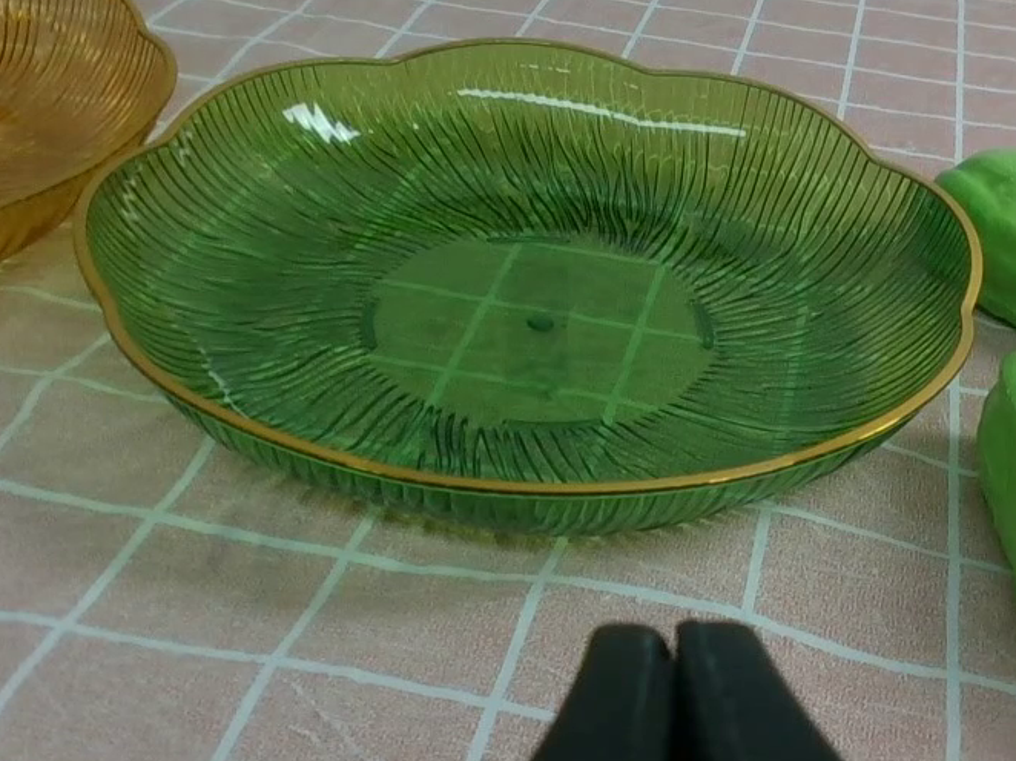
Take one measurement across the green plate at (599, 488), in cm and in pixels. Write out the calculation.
Actual size ≈ 23.8 cm
Opposite edges: (84, 205), (958, 371)
Size in the image = √((958 − 84)² + (371 − 205)²) = 890 px
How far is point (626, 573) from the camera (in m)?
0.338
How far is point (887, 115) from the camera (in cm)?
57.6
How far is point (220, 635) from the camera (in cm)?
31.2
